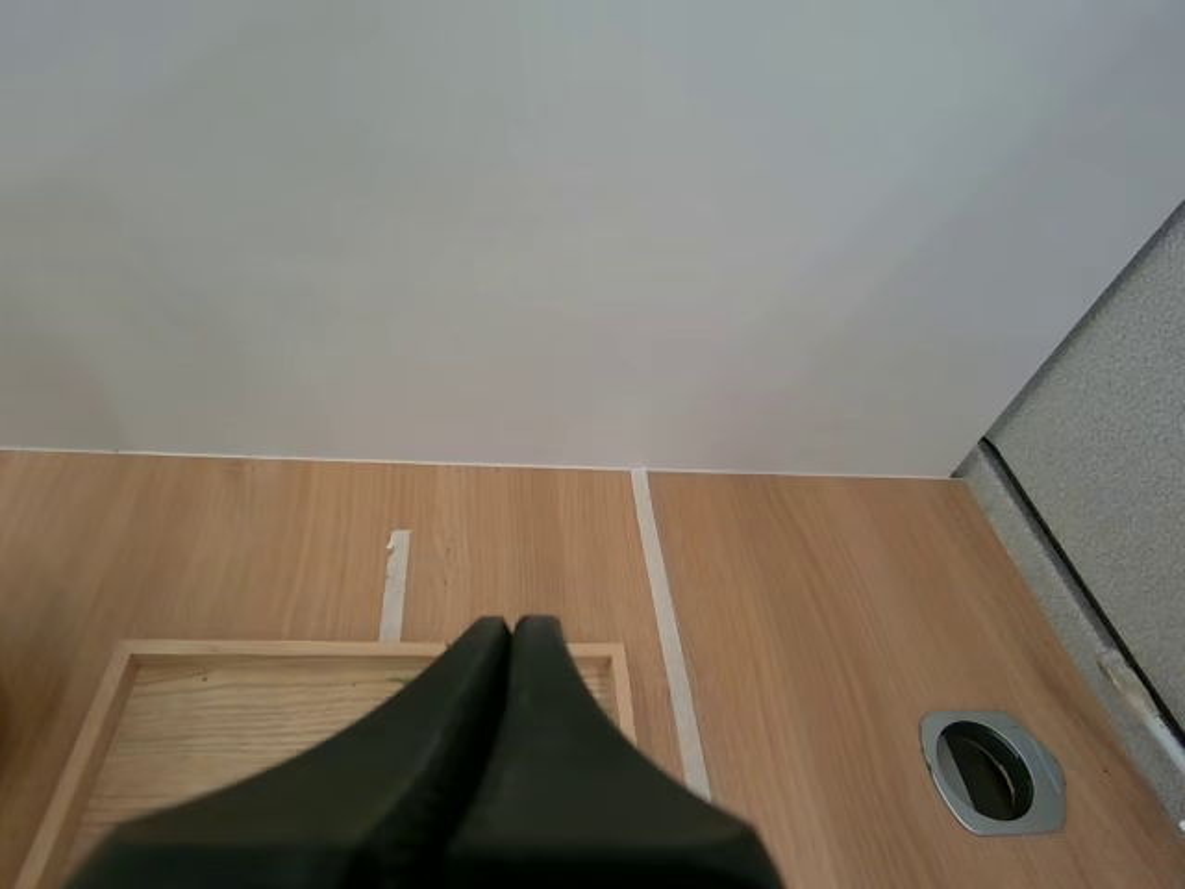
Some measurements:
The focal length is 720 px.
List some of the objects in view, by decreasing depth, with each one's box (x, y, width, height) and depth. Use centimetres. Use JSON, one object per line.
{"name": "metal ring plate", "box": [920, 711, 146, 124], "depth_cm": 39.1}
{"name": "wooden tray", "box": [17, 641, 616, 248], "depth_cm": 34.7}

